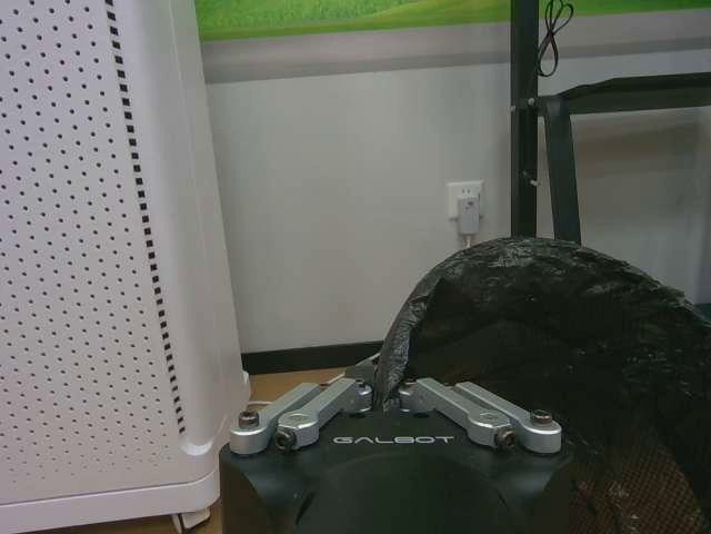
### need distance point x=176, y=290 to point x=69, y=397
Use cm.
Between point x=176, y=290 and point x=69, y=397, the distance is 18.1 cm.

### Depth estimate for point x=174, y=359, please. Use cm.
Point x=174, y=359 has a depth from the camera of 52.8 cm.

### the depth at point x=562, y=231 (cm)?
Measured from the camera, point x=562, y=231 is 75.1 cm away.

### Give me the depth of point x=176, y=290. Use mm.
Looking through the camera, point x=176, y=290 is about 518 mm away.

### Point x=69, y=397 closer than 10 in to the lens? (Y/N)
N.

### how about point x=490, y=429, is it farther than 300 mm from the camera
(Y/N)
N.

